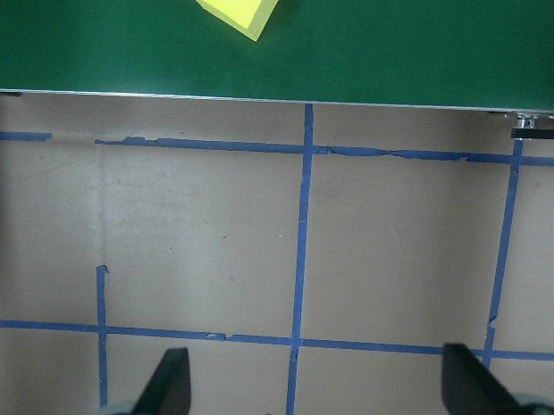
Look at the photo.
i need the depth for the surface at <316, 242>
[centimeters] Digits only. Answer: 49.3
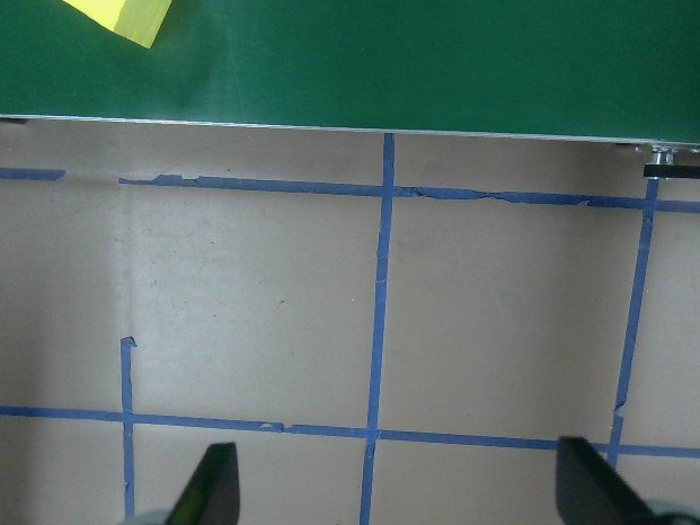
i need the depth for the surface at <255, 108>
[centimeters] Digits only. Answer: 39.9
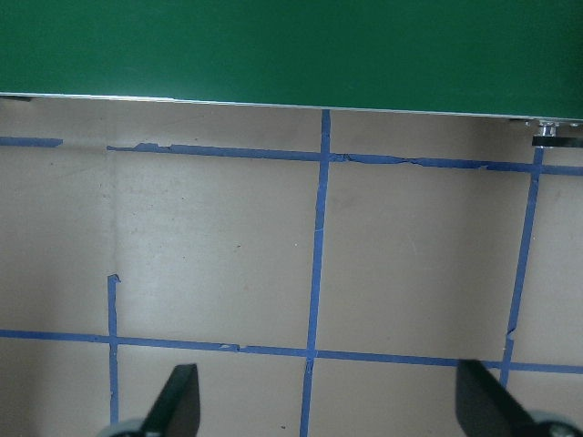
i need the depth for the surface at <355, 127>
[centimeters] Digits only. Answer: 46.9
